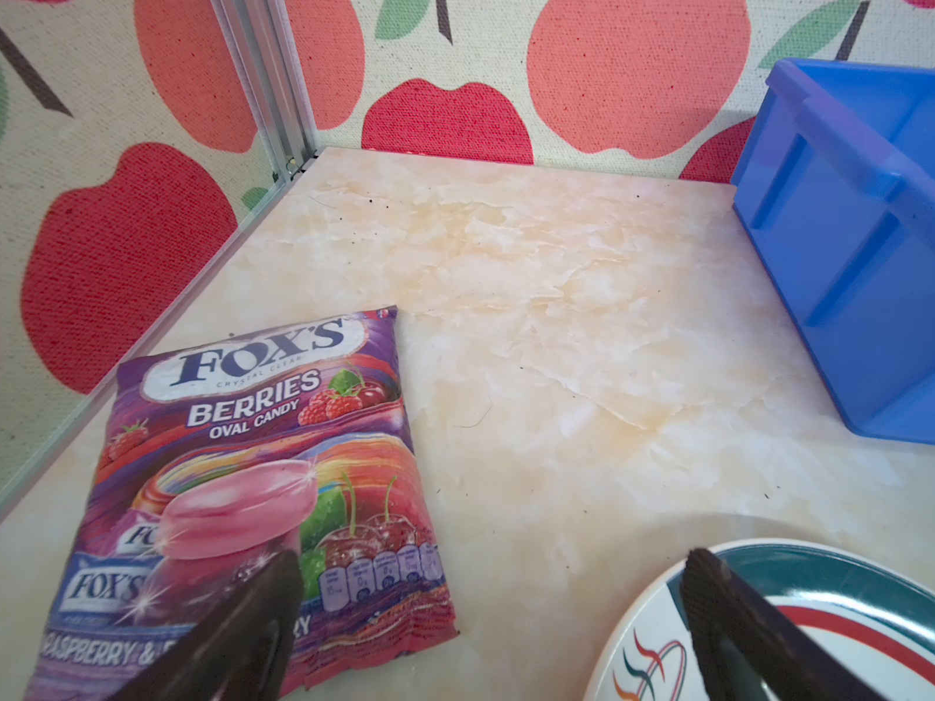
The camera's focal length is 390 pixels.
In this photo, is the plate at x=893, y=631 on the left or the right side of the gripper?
right
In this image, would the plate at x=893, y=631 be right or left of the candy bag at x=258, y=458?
right
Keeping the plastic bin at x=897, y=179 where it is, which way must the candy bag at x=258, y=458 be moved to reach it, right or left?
right
